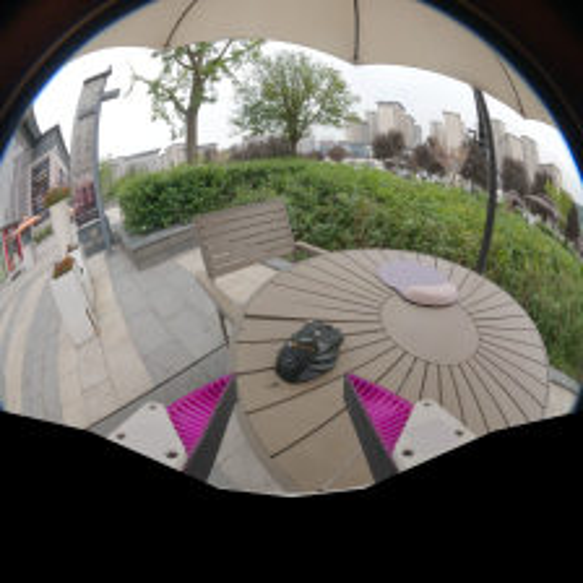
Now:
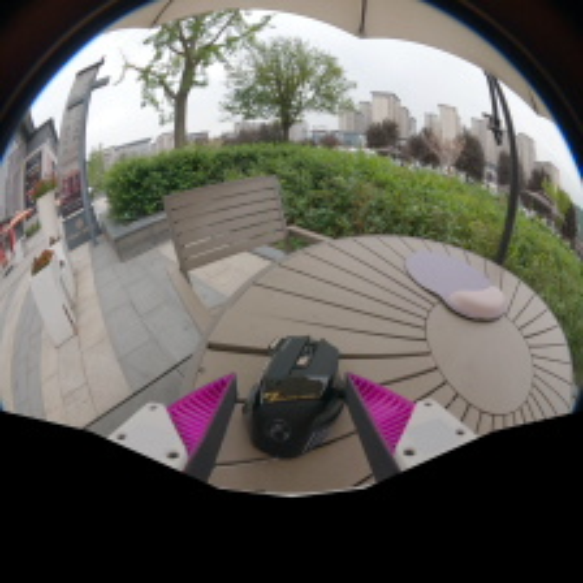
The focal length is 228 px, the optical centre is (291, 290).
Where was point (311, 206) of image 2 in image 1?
[317, 221]
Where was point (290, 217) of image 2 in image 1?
[298, 232]
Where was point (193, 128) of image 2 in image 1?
[203, 141]
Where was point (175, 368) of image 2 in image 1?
[196, 363]
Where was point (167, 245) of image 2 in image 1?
[184, 257]
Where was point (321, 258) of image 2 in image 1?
[316, 267]
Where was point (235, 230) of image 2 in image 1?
[252, 245]
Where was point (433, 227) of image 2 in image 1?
[428, 238]
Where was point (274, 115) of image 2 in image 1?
[282, 130]
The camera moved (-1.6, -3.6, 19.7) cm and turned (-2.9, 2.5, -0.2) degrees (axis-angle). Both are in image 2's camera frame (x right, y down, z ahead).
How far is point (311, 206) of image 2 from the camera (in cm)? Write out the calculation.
In image 1: (317, 221)
Lens distortion: small
With the camera's turn undone = (317, 221) rotated by (2.9, -2.5, 0.2) degrees = (308, 209)
Parallax in x = 308 − 311 = -3 px, too small to triangulate
Estimated depth ≈ 224.1 cm
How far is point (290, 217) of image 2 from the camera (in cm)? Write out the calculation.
In image 1: (298, 232)
Lens distortion: small
With the camera's turn undone = (298, 232) rotated by (2.9, -2.5, 0.2) degrees = (288, 220)
Parallax in y = 220 − 217 = 3 px, too small to triangulate
Estimated depth ≈ 233.6 cm
